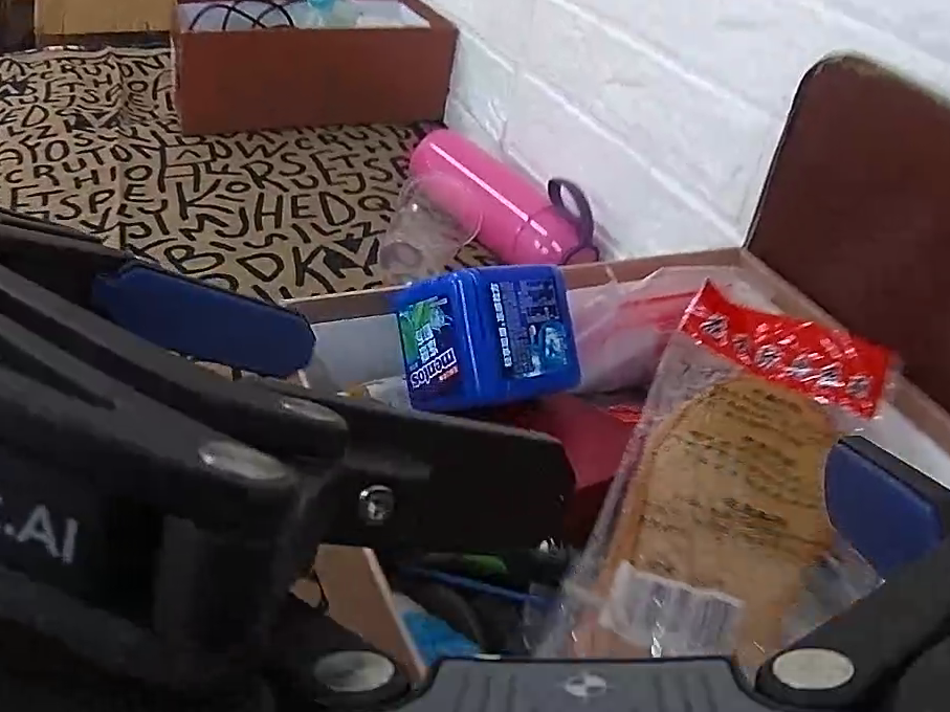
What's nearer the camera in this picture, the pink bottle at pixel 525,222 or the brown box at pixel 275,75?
pink bottle

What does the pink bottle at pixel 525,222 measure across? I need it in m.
0.066

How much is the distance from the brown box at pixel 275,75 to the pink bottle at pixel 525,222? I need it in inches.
12.0

